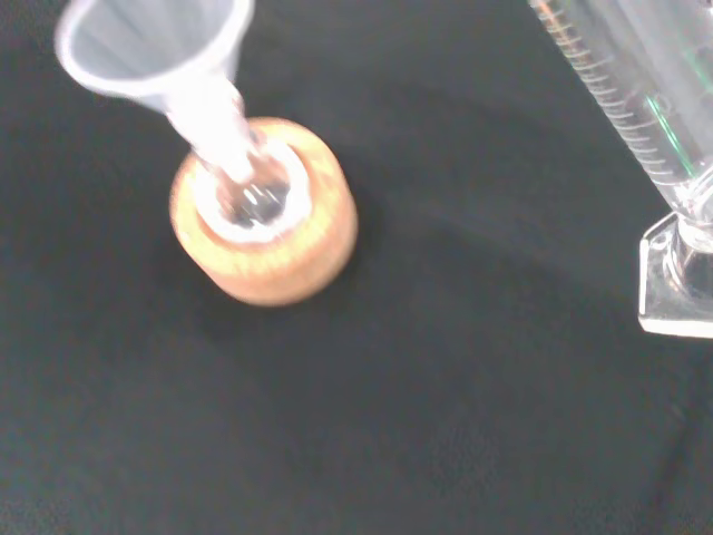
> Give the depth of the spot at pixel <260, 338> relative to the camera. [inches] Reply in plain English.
The z-distance from the camera to the spot at pixel <260, 338> is 12.3 in.
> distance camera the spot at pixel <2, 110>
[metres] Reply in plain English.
The z-distance from the camera to the spot at pixel <2, 110> is 0.399 m.
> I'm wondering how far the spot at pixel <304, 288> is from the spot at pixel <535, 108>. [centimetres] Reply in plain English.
The spot at pixel <535, 108> and the spot at pixel <304, 288> are 14.6 cm apart.
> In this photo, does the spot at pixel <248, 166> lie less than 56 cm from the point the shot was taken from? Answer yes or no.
Yes.
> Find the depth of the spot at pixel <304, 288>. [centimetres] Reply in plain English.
The z-distance from the camera to the spot at pixel <304, 288> is 31.0 cm.
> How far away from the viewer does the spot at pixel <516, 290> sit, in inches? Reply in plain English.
The camera is separated from the spot at pixel <516, 290> by 11.9 in.
